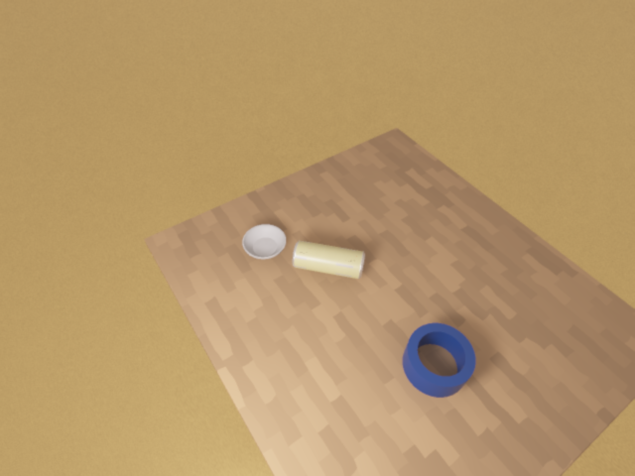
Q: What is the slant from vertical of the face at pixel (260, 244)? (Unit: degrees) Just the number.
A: 89
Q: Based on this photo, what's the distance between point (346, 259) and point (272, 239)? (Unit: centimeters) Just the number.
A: 17.4
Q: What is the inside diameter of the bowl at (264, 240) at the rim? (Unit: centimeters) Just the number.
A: 8.2
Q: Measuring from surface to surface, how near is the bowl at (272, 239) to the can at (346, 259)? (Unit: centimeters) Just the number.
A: 2.5
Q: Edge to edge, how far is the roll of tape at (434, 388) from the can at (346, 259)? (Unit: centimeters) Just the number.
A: 14.6
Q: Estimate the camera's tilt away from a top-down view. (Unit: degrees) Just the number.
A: 39
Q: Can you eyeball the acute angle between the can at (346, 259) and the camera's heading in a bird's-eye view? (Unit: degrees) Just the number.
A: 79
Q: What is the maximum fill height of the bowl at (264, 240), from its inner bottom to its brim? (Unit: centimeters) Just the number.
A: 1.9
